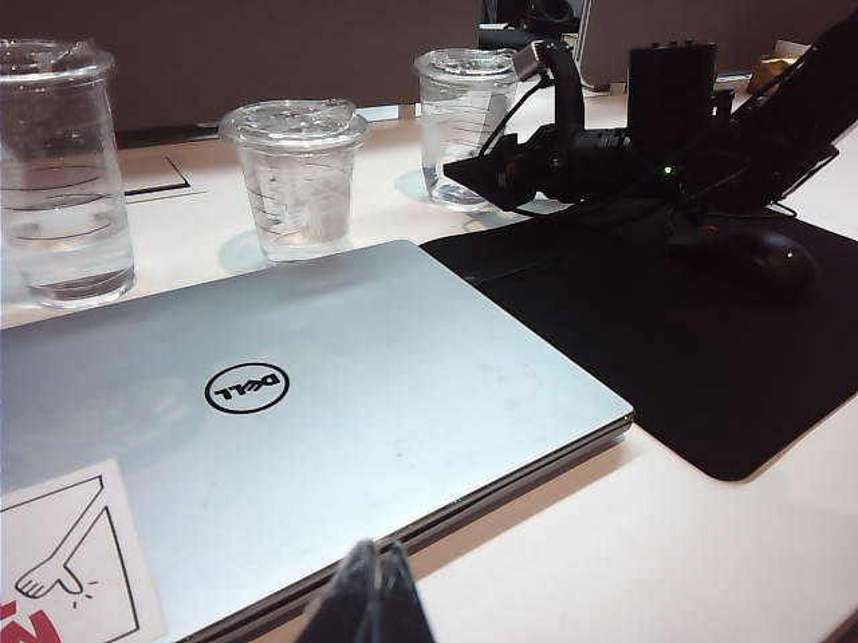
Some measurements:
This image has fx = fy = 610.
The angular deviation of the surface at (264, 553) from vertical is 89 deg.
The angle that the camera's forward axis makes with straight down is 57 deg.
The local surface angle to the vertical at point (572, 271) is 90 deg.
